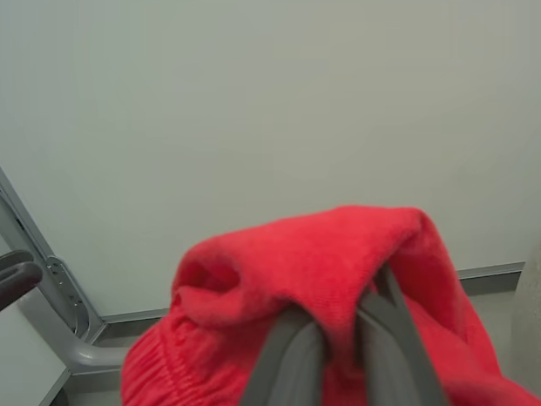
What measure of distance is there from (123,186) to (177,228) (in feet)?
0.38

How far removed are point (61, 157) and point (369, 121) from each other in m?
0.51

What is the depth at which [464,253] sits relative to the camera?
2.284ft

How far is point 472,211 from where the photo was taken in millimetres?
657

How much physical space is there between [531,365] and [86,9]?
693 millimetres

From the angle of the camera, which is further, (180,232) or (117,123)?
(180,232)

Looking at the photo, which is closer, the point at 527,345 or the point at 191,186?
the point at 527,345

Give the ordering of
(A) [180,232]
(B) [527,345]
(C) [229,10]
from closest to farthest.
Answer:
(B) [527,345] → (C) [229,10] → (A) [180,232]

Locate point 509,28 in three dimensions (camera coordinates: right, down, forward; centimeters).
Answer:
(31.5, -23.2, 52.4)

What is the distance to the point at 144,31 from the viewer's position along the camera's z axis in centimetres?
62.3

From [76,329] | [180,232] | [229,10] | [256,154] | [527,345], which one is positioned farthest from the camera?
[76,329]

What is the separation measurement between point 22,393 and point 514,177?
2.782 ft

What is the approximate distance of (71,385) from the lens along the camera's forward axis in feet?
2.87

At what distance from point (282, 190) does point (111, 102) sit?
11.65 inches

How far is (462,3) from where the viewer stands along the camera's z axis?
0.52 meters

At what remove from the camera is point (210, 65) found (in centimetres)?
62.9

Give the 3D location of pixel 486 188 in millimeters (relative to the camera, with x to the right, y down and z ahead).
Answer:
(341, -22, 634)

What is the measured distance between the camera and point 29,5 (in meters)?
0.63

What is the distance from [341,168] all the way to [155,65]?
31.4cm

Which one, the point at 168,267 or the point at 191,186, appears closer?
the point at 191,186

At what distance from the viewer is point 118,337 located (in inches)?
37.60

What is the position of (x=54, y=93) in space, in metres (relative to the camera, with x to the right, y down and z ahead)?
(-0.329, -0.168, 0.700)

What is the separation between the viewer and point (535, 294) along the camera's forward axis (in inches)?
14.19
